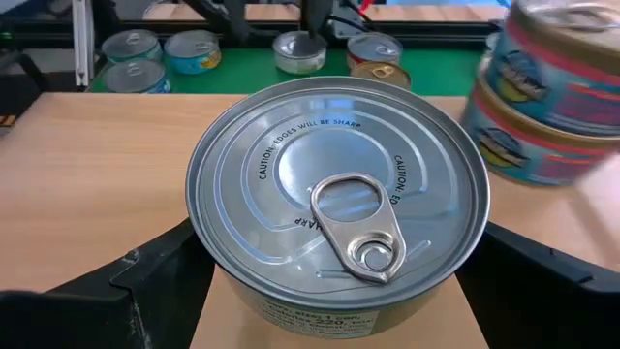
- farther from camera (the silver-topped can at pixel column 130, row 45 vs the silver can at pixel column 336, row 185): The silver-topped can
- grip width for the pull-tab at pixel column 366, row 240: 1.8 cm
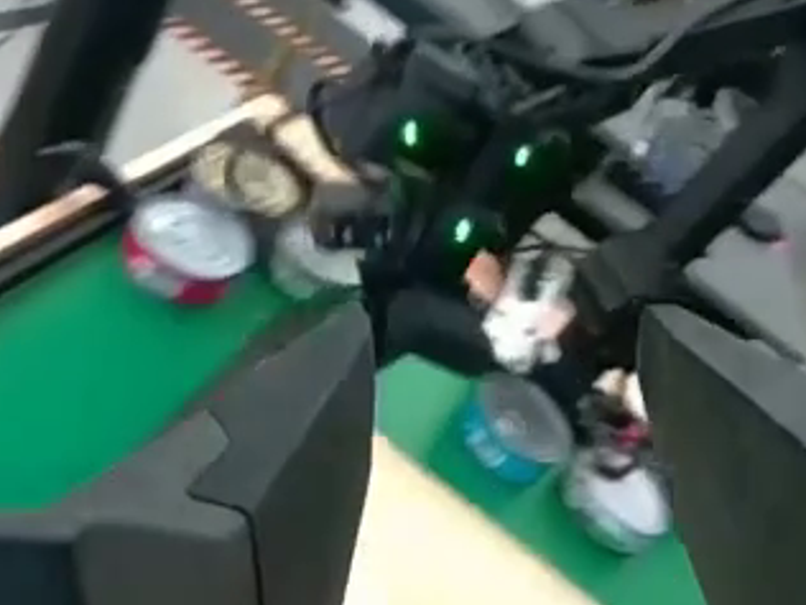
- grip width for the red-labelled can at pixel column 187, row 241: 8.7 cm
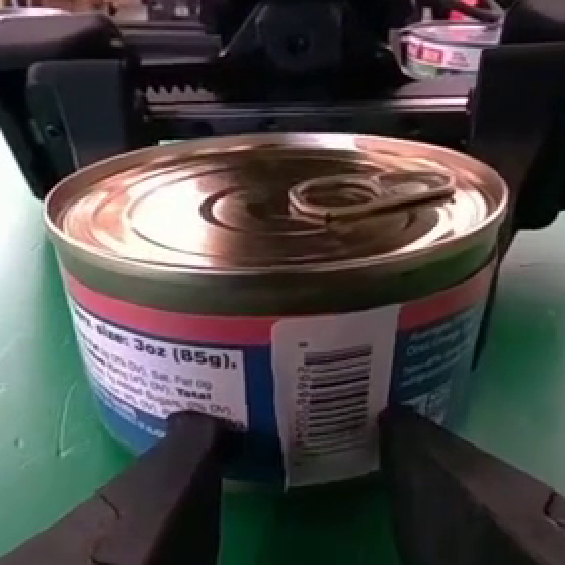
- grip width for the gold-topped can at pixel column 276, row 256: 7.0 cm
